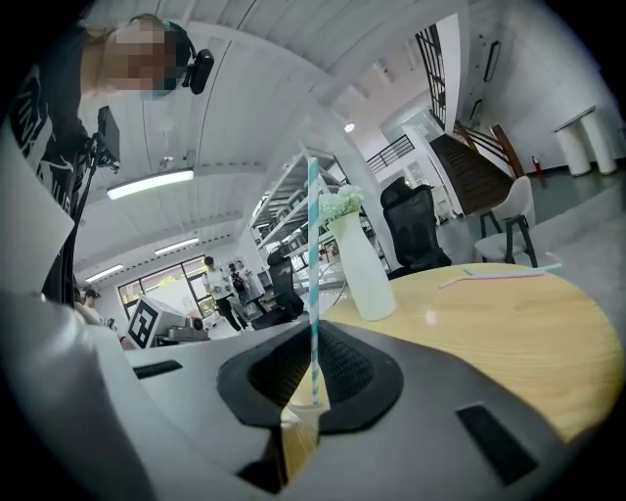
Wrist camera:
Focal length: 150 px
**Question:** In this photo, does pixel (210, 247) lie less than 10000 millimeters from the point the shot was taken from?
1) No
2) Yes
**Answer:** 2

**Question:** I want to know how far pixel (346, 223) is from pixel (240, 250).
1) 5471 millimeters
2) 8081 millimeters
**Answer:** 1

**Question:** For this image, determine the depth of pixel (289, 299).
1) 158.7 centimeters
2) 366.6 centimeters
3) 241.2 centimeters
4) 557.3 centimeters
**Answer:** 1

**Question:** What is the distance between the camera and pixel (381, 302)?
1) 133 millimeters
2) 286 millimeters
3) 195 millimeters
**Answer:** 2

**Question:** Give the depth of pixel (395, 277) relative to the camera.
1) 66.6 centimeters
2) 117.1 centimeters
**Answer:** 2

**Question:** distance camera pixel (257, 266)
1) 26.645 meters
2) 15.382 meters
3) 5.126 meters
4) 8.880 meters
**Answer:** 3

